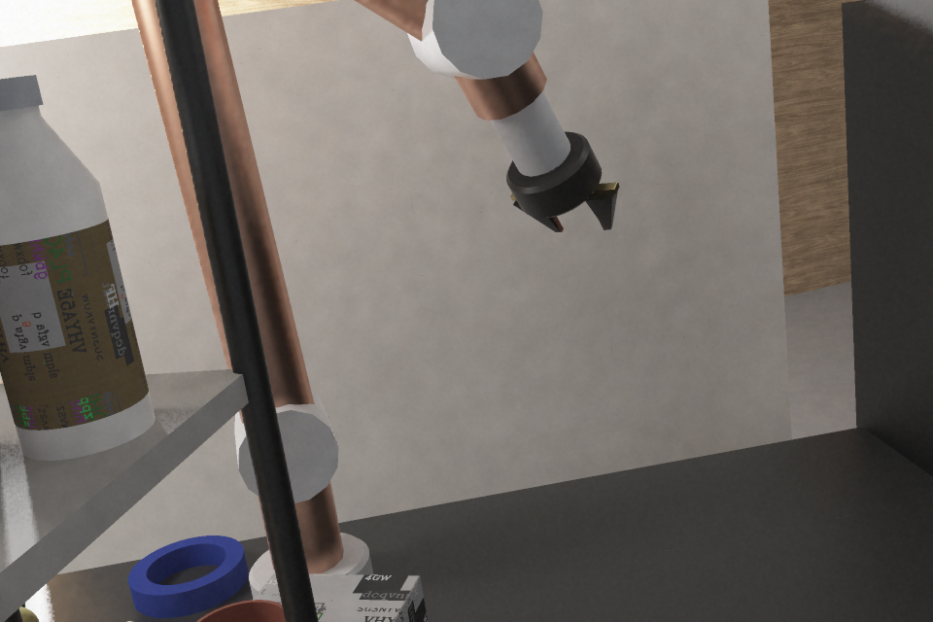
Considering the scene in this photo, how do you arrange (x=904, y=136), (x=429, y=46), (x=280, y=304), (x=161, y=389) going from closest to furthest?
(x=161, y=389) < (x=429, y=46) < (x=280, y=304) < (x=904, y=136)

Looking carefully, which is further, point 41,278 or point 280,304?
point 280,304

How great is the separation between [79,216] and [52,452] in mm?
108

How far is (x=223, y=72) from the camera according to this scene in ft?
2.54

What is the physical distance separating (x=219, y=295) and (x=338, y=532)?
1.403ft

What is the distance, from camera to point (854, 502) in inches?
37.08

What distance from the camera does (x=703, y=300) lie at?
1.29m

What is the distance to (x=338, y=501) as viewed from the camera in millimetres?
1292

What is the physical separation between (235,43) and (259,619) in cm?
67.8

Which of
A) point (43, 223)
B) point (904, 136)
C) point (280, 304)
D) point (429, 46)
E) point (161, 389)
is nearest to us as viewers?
point (43, 223)

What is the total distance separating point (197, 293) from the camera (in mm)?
1203

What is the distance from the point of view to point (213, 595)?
0.92 meters

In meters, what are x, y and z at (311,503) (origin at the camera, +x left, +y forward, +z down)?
(0.135, 0.866, 0.168)

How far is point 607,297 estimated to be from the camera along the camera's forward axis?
1270 mm

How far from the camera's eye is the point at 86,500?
1.316 feet

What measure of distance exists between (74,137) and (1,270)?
77.8 centimetres

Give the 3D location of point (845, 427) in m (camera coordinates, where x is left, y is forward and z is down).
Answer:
(-1.005, 2.637, 0.308)

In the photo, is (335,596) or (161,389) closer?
(161,389)

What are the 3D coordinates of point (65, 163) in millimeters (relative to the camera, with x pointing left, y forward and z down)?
(176, 436, -65)

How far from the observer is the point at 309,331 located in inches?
48.50

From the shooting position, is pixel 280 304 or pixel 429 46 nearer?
pixel 429 46

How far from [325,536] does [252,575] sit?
80 millimetres

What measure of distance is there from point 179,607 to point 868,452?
706mm
